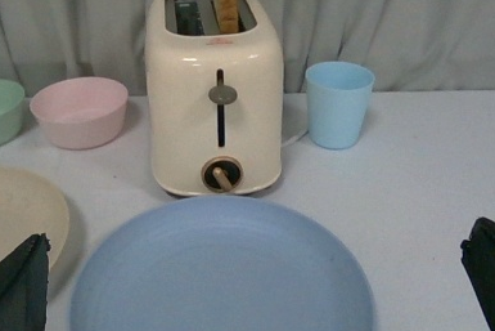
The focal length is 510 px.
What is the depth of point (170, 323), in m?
0.388
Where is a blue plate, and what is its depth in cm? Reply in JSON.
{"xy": [223, 311], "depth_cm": 39.8}
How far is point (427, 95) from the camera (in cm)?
70.1
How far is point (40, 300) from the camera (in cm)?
9.6
